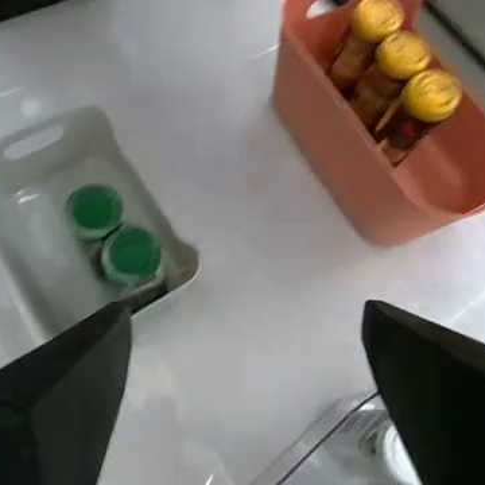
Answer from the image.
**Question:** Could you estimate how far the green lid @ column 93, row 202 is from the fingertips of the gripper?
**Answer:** 26.1 centimeters.

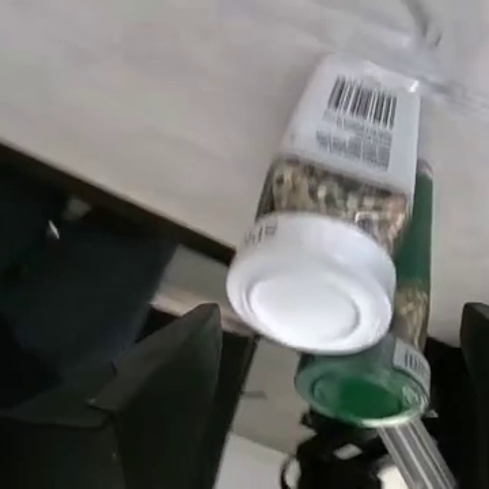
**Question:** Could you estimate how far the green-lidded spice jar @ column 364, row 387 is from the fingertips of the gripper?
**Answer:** 5.2 centimeters.

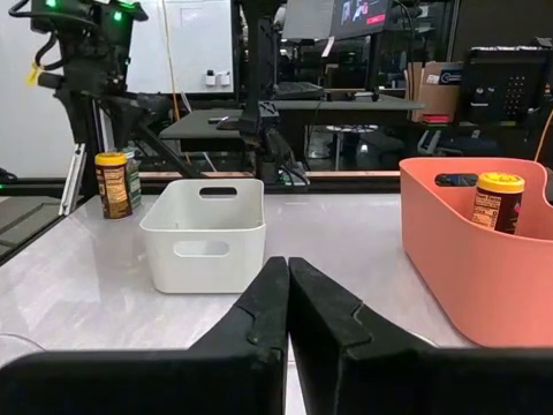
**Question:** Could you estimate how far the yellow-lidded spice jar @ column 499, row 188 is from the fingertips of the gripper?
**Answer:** 39.6 centimeters.

